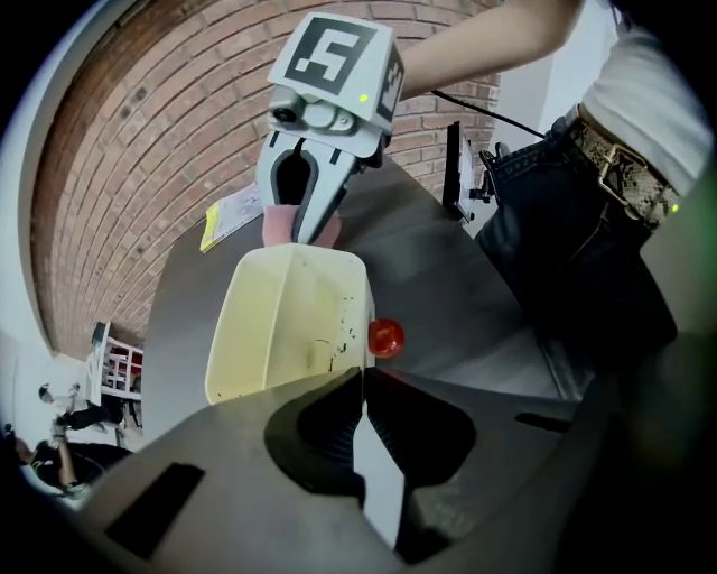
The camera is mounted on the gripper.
The scene depth at the spot at [458, 379] is 14.7 centimetres.
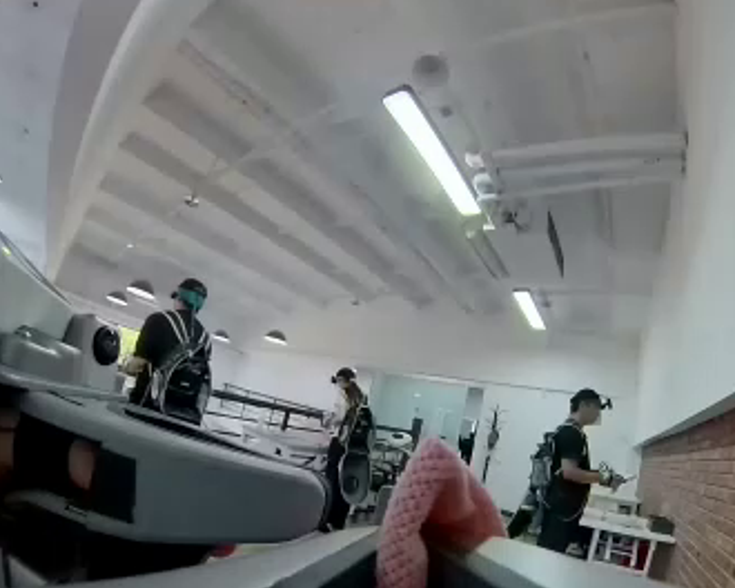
The scene depth at the spot at [130, 168] is 372.0 centimetres.
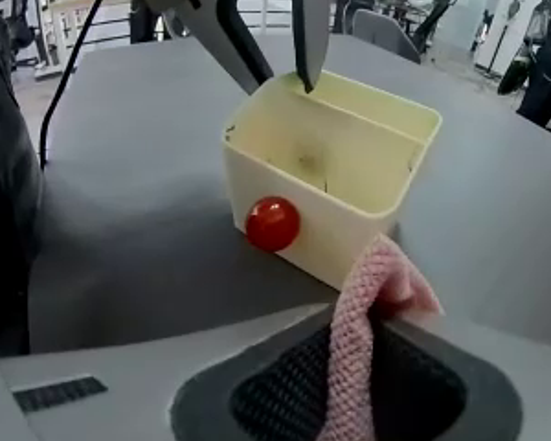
The scene depth at the spot at [403, 217] is 23.6 centimetres.
